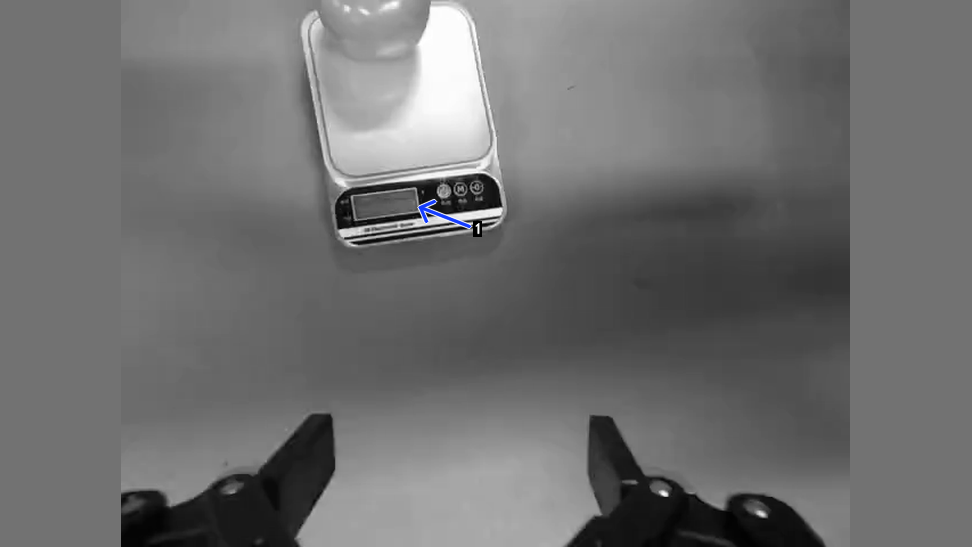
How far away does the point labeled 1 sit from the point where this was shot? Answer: 37.8 centimetres.
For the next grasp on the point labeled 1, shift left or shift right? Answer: Left.
